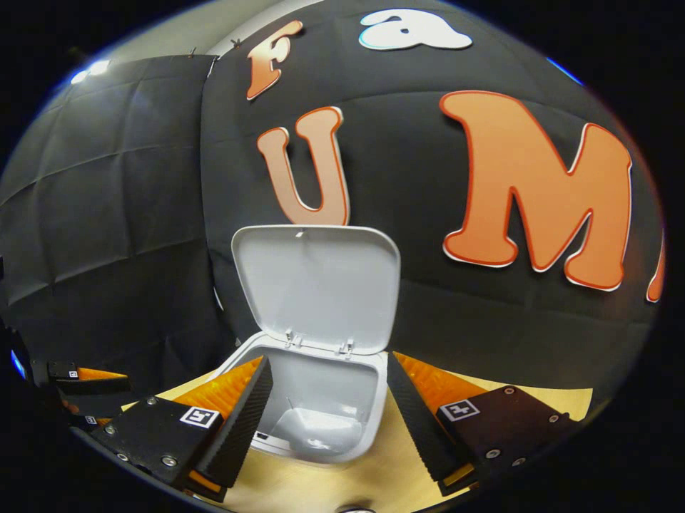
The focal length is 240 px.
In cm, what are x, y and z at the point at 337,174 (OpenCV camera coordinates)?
(-0.6, -16.6, 39.8)

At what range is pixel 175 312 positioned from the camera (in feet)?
2.262

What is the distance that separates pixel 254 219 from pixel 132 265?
454 mm

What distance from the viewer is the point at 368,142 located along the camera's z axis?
1.114ft

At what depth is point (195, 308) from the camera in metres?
0.757

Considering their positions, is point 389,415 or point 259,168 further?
point 259,168

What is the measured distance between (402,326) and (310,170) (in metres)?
0.407

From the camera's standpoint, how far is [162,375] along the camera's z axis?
2.133 feet

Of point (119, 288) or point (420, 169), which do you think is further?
point (119, 288)

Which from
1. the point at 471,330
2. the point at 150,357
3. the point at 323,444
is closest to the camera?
the point at 323,444

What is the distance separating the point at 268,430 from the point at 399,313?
0.363 m

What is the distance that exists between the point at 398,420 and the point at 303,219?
0.503m

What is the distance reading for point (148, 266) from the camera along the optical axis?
0.566 m

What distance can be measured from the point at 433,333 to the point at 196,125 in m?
0.981

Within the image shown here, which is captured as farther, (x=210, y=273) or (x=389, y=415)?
(x=210, y=273)

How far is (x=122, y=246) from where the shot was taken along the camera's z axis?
1.609ft

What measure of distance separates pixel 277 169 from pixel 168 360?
92.3 cm

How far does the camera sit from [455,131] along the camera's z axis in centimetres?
26.6

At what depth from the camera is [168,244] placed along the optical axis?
0.619 metres

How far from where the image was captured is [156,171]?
20.05 inches

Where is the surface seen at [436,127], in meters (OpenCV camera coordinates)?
(0.141, -0.213, 0.274)

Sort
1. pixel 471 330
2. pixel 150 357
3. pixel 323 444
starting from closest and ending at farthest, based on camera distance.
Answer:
pixel 323 444 → pixel 471 330 → pixel 150 357

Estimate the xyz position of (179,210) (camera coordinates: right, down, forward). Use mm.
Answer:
(-527, -190, 629)
